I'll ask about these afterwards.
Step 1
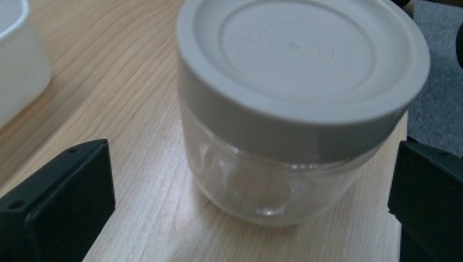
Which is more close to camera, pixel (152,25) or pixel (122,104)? pixel (122,104)
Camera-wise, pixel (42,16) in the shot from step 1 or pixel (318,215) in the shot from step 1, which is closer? pixel (318,215) in the shot from step 1
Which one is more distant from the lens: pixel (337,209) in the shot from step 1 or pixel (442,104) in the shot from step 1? pixel (442,104) in the shot from step 1
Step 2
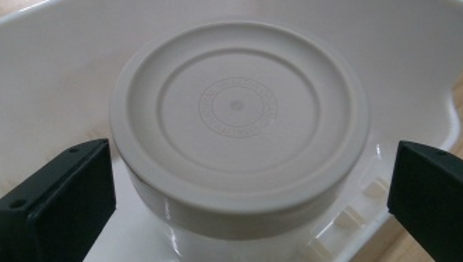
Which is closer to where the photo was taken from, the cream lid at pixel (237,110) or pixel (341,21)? the cream lid at pixel (237,110)
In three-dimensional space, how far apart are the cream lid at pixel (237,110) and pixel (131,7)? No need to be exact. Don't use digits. eighty-eight millimetres
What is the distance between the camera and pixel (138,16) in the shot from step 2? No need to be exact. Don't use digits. one hundred fifty-one millimetres
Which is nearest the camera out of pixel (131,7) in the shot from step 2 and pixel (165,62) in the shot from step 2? pixel (165,62) in the shot from step 2
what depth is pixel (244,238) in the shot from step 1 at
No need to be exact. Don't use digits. one hundred forty millimetres
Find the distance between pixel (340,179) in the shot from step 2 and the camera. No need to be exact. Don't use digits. seventy-nine millimetres
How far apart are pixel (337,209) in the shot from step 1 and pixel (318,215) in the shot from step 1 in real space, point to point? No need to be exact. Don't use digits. thirteen millimetres
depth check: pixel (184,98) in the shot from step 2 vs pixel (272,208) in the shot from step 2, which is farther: pixel (184,98) in the shot from step 2
